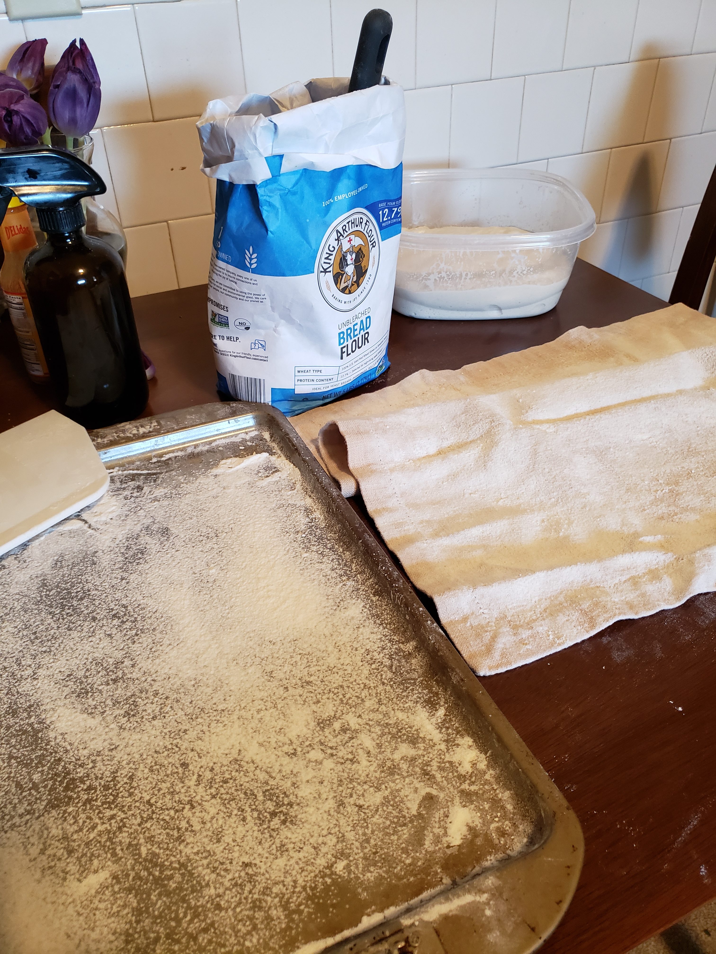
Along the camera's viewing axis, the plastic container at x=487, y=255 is 83 cm out.
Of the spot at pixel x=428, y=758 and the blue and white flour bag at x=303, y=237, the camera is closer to the spot at pixel x=428, y=758.
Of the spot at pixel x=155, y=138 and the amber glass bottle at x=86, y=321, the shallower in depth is the amber glass bottle at x=86, y=321.
